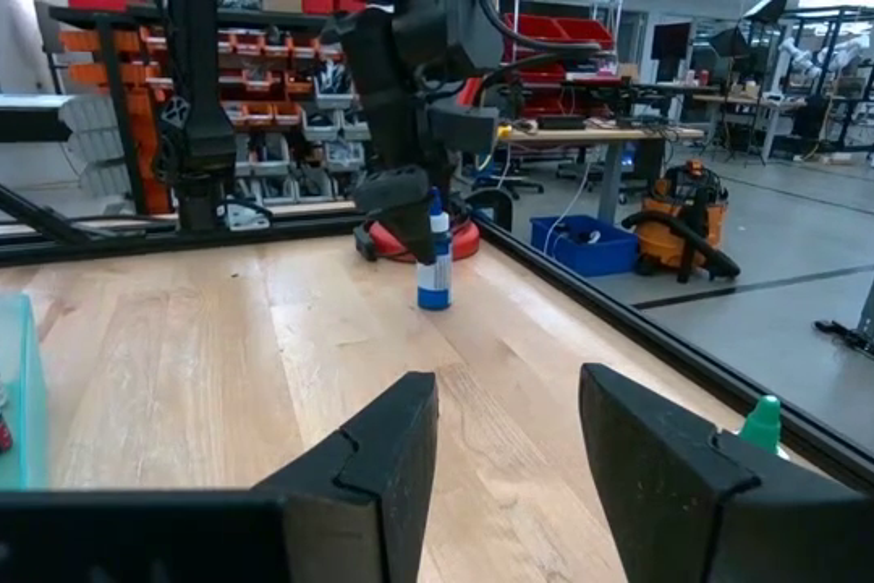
range to the green cap near (756, 428) from gripper tips	5.3in
